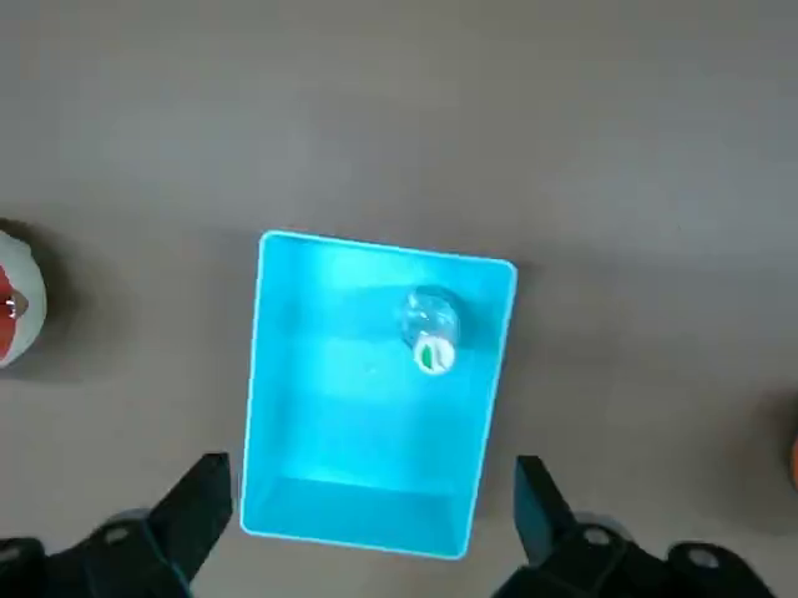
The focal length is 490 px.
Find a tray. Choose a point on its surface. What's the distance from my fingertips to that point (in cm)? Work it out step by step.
Where the fingertips would meet: pixel (375, 462), depth ≈ 15.6 cm
Tray: pixel (281, 411), depth ≈ 57.5 cm
Forward = object depth - fingertip depth = 57.5 - 15.6 = 41.9 cm
Right of the fingertips ≈ -13.4 cm
Down from the fingertips ≈ 7.5 cm
Distance = sqrt(forward^2 + right^2 + down^2) = sqrt(41.9^2 + (-13.4)^2 + 7.5^2) = 44.6 cm
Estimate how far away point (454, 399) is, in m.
0.582
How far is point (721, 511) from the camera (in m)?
0.606
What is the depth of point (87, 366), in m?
0.579
